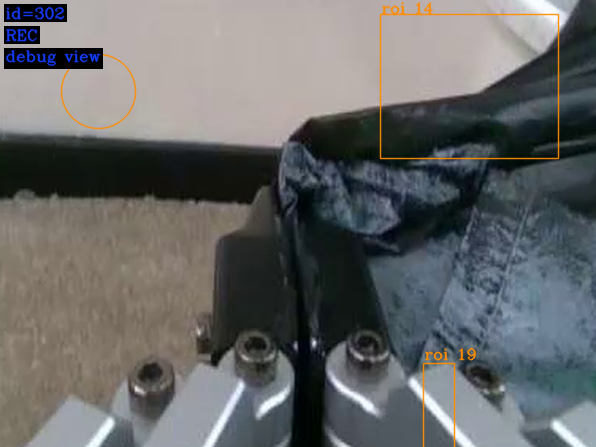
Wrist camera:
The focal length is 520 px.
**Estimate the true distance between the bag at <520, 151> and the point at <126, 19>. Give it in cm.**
39.0 cm

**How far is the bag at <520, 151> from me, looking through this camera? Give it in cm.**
13.8 cm

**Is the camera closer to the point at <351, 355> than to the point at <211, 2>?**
Yes

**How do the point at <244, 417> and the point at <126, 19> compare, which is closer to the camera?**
The point at <244, 417>

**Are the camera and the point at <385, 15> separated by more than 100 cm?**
No

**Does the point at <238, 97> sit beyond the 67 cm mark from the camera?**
No

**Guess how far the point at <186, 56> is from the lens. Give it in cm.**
47.5 cm

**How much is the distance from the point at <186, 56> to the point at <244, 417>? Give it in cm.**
43.1 cm

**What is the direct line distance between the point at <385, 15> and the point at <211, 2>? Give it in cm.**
17.7 cm

